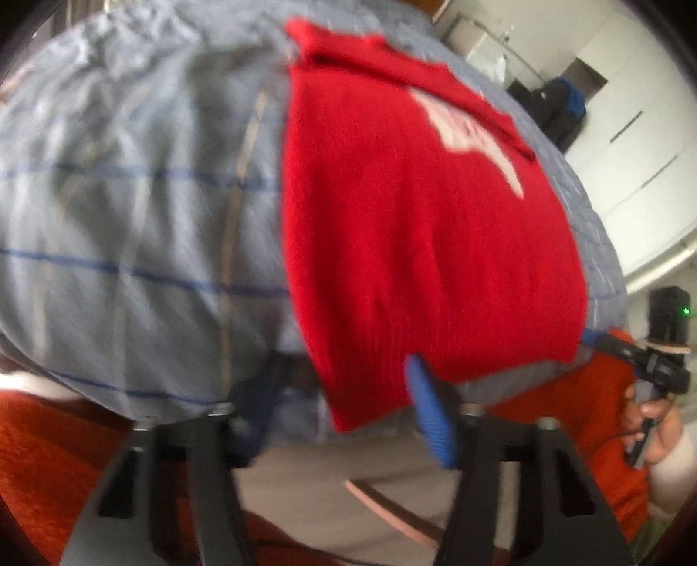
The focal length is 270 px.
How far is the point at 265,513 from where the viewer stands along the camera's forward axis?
0.495 metres

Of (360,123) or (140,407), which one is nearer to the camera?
(140,407)

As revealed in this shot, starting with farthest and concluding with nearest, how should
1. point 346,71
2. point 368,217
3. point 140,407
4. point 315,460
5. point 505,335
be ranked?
point 315,460
point 346,71
point 505,335
point 368,217
point 140,407

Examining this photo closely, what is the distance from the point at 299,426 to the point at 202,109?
0.178 meters

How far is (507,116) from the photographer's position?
1.091ft

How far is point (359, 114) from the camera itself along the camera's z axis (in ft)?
0.488

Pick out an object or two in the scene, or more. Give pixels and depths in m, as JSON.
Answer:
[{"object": "bedspread", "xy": [131, 209], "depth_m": 0.084}, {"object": "sweater", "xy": [418, 244], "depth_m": 0.133}]

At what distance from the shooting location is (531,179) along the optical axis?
0.781 ft

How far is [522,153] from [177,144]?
0.379 m

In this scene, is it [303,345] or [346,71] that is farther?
[346,71]

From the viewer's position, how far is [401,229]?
132mm

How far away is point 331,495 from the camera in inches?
22.68

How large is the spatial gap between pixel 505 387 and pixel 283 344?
0.545ft

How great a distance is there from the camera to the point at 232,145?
11.3cm

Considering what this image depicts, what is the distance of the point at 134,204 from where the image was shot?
85 millimetres

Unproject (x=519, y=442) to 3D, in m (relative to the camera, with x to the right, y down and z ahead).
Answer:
(0.056, 0.050, 0.063)

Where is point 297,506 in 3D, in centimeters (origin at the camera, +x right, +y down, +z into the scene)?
(-13.1, 58.0, 53.3)

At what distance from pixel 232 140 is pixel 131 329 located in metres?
0.101
